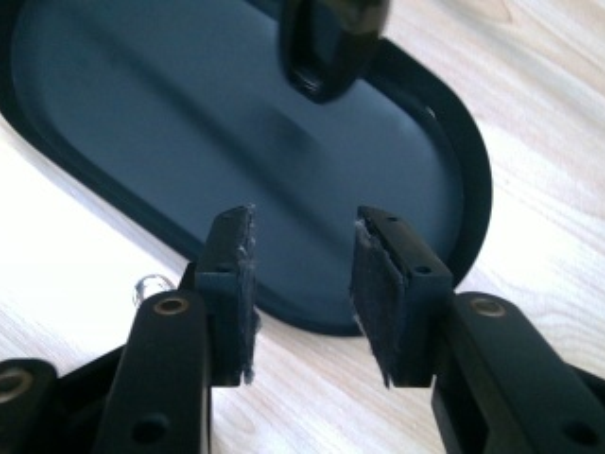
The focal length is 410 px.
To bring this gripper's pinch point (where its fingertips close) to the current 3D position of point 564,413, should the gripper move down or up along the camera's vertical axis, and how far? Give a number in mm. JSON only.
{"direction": "down", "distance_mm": 16}

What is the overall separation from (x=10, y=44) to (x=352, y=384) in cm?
28.0

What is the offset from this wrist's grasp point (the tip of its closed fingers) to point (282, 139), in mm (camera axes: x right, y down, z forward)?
(-12, -58, 128)

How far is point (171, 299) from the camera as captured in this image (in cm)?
7.3

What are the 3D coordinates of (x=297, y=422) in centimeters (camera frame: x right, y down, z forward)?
(-0.3, 11.1, 23.3)

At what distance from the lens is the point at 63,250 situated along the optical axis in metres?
0.226

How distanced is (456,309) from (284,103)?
19.3cm

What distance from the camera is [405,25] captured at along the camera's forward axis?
256 mm

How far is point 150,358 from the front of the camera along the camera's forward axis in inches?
2.29

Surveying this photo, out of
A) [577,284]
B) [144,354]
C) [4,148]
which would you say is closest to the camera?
[144,354]

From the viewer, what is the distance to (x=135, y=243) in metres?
0.231

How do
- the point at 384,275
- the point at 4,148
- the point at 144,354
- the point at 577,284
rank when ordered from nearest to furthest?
the point at 144,354, the point at 384,275, the point at 4,148, the point at 577,284

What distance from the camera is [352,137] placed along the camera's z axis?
0.244 meters

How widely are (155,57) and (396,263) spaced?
0.214 metres

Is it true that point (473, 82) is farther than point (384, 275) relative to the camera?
Yes

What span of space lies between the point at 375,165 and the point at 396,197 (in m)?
0.022

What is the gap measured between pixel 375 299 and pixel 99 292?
0.190 m

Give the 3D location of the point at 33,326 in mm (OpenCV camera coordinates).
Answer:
(-154, 57, 222)

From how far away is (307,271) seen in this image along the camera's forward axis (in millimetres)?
238

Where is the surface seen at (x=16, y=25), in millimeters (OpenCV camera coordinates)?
(-168, -118, 227)

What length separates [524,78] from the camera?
0.261 m

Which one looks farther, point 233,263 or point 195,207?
point 195,207

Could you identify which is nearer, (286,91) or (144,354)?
(144,354)

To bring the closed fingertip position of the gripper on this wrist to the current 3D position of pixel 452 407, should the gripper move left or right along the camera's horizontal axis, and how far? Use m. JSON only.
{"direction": "right", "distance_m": 0.025}

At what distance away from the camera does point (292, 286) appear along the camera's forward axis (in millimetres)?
236

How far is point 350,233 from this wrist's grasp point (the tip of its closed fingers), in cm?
13.1
